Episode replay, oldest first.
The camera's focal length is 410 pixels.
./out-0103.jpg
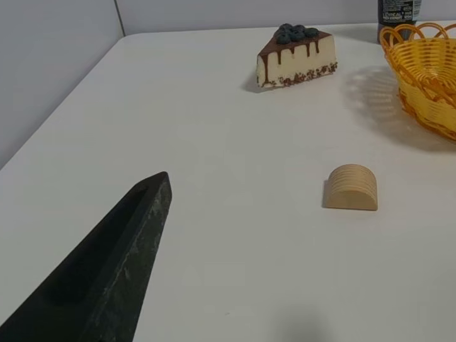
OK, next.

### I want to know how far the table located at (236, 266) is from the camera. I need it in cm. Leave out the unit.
25.1

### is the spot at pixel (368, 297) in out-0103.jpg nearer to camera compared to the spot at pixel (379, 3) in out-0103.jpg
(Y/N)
Y.

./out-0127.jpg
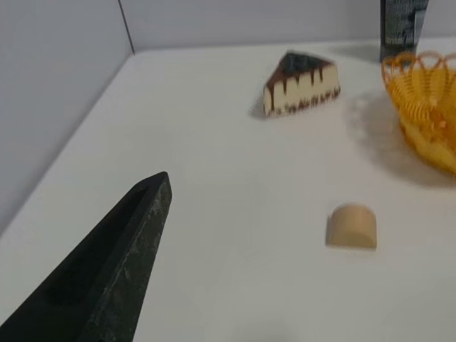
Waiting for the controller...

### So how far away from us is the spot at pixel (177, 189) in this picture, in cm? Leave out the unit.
38.5

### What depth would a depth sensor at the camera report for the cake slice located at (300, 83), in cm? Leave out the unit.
44.2

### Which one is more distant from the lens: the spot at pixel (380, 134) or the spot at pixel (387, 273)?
spot at pixel (380, 134)

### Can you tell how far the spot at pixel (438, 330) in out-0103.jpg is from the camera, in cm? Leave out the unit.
19.5

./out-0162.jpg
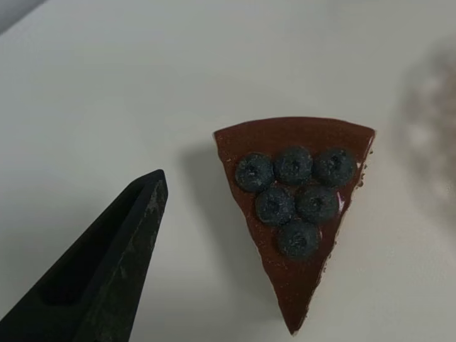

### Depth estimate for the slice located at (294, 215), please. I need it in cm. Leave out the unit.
16.9

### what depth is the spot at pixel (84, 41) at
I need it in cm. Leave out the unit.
26.2

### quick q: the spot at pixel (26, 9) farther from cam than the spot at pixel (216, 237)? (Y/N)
Y.

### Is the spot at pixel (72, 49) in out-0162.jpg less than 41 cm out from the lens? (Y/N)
Y.

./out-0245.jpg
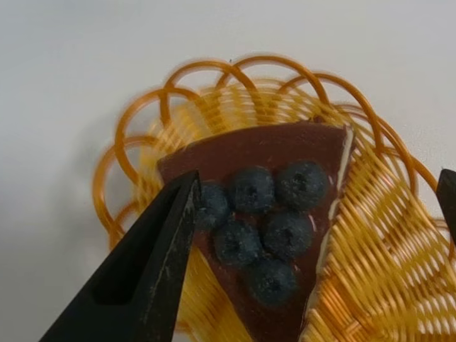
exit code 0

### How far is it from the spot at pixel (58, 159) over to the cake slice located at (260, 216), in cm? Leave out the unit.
12.8

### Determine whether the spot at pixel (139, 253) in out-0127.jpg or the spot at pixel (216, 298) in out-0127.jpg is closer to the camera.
spot at pixel (139, 253) in out-0127.jpg

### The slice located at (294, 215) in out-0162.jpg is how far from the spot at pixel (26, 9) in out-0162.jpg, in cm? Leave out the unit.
21.3

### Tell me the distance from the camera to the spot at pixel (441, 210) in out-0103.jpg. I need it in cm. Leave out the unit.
26.4

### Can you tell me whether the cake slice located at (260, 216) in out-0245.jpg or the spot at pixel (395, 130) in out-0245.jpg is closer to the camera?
cake slice located at (260, 216) in out-0245.jpg

